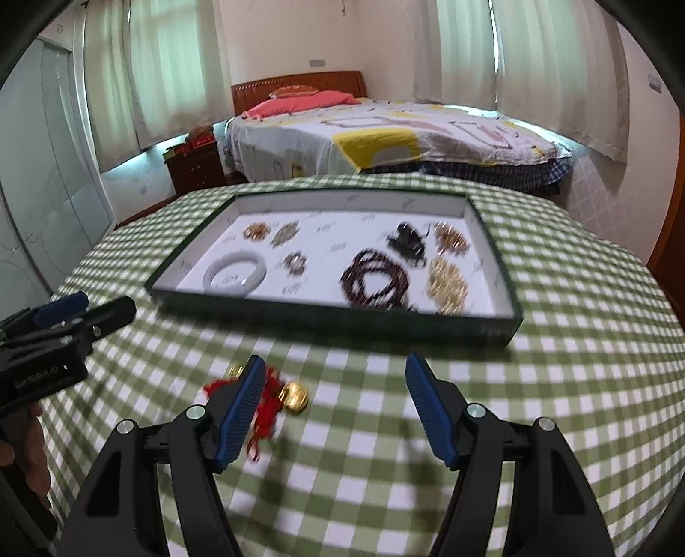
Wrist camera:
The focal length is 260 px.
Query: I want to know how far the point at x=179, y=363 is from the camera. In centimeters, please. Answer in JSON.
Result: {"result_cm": 18.4}
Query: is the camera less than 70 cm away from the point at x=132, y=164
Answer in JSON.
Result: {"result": false}
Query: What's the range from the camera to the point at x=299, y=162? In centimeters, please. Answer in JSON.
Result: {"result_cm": 64.5}
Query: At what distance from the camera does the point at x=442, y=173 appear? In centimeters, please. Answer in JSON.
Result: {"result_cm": 59.6}
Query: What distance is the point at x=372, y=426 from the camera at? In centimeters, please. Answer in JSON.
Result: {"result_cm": 14.0}
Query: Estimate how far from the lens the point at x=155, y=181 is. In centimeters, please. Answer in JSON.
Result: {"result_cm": 184.8}
